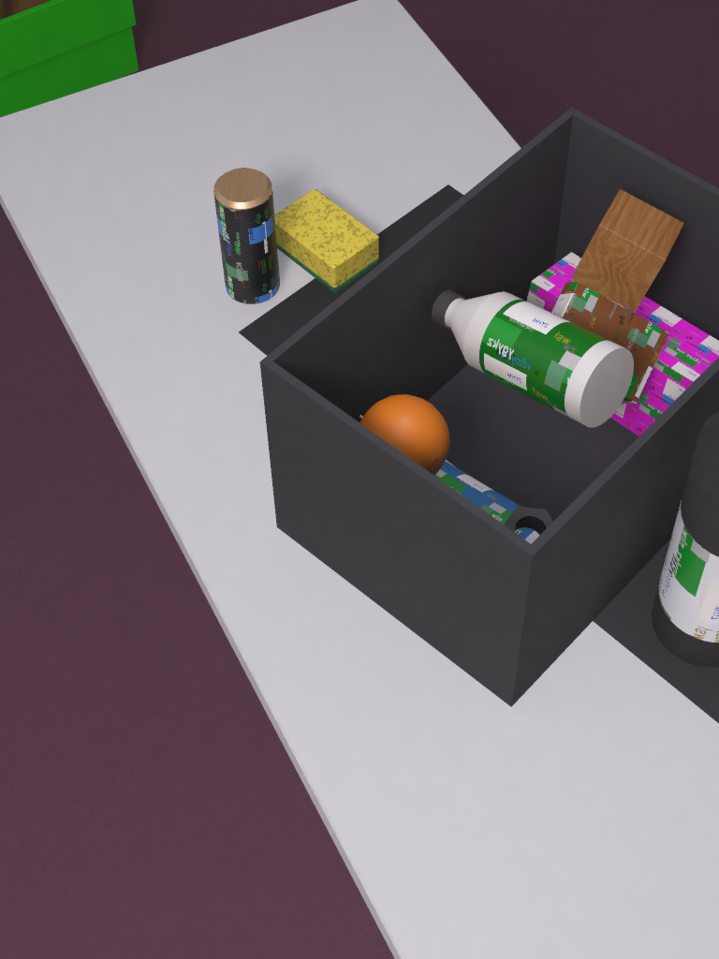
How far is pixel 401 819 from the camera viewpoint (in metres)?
1.169

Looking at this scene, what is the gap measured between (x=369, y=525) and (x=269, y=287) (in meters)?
0.361

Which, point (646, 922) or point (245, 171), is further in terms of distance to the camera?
point (245, 171)

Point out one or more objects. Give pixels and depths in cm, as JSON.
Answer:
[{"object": "sponge", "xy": [326, 240], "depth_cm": 147.7}, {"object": "can", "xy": [247, 235], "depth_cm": 140.1}]

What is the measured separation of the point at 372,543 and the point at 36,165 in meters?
0.643

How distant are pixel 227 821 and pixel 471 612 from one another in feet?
3.568

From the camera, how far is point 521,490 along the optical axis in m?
1.343

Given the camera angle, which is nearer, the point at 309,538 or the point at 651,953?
the point at 651,953

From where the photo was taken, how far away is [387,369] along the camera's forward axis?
1.305 metres

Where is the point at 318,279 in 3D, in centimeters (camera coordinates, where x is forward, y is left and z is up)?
(149.4, 4.0, 19.4)

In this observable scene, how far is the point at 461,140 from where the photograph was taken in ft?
5.294

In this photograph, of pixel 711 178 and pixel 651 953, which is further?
pixel 711 178

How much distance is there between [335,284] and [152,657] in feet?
3.242

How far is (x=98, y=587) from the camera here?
237.9 cm

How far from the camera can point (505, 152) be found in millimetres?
1602

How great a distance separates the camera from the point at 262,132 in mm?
1625

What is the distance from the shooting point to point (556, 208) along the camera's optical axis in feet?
4.546

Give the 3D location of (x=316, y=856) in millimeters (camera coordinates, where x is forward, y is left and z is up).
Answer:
(2118, 59, -520)
